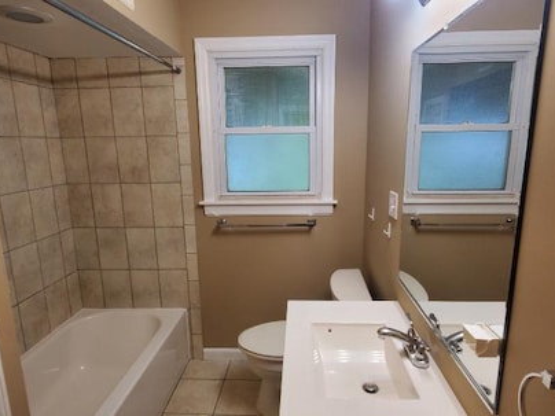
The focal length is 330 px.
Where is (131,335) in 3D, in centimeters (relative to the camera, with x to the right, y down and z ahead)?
(-102, 90, 229)

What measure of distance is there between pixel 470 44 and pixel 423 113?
0.97 ft

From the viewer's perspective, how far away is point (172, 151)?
2.11 meters

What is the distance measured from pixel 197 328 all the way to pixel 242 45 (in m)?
1.94

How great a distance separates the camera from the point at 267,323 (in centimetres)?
217

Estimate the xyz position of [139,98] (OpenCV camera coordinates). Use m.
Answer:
(-0.87, -0.69, 2.05)

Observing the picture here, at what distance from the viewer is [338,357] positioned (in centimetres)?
130

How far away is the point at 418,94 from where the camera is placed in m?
1.22

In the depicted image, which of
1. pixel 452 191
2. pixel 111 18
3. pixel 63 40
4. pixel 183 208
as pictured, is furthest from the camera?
pixel 183 208

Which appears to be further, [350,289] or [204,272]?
[204,272]

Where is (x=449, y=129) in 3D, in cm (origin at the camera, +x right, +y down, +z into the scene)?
(54, -24, 101)

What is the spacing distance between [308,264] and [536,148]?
171cm

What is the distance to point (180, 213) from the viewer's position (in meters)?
2.19

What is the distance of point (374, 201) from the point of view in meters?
1.86

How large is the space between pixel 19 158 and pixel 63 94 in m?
0.51

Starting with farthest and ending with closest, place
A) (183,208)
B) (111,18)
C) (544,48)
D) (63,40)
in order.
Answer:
(183,208)
(63,40)
(111,18)
(544,48)

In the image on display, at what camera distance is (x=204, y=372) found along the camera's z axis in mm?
2280

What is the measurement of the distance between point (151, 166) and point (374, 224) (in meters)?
1.45

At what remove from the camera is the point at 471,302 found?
0.89 m

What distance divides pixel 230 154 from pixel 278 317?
3.91ft

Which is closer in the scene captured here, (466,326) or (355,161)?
(466,326)

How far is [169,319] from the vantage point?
2.22 meters

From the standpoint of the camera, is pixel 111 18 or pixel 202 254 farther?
pixel 202 254
